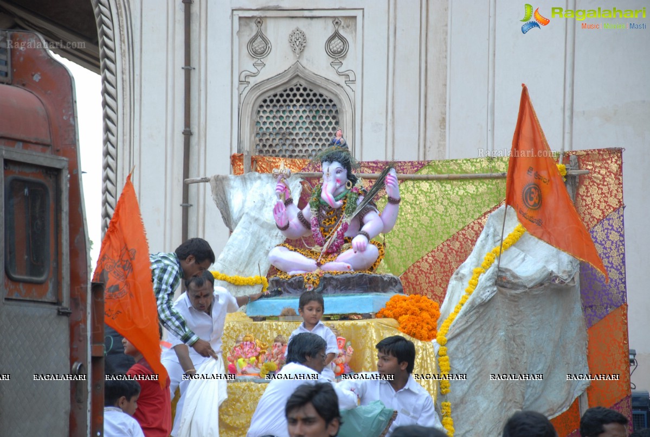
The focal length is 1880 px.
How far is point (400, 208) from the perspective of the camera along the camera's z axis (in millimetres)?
19922

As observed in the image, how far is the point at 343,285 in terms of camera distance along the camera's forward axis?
1622 cm

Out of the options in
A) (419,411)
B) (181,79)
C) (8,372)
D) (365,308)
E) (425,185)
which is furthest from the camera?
(181,79)

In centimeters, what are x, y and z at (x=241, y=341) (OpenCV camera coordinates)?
(-68, 100, 1530)

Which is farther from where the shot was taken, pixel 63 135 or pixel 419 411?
pixel 419 411

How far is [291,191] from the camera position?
64.6 feet

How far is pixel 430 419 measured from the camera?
1098cm

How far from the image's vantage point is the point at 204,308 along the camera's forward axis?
13086mm

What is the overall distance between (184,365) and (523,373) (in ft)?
14.8

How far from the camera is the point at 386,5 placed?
2330cm

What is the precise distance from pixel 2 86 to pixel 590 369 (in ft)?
30.6

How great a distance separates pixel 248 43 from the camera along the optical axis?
23547mm

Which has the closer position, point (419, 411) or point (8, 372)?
point (8, 372)

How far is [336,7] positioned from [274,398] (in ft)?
47.0

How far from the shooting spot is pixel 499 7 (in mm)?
22375

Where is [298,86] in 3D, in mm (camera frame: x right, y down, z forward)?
(-329, -1672, 23766)

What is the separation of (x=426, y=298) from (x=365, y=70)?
7.75 m

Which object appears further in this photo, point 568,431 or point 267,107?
point 267,107

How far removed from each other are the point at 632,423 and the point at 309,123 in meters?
7.85

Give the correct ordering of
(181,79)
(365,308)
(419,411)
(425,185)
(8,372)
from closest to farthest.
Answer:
(8,372), (419,411), (365,308), (425,185), (181,79)

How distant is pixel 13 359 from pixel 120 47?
15.6 metres

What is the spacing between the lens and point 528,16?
22062 millimetres

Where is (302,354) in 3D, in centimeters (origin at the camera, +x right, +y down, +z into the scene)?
(-13, 75, 1036)
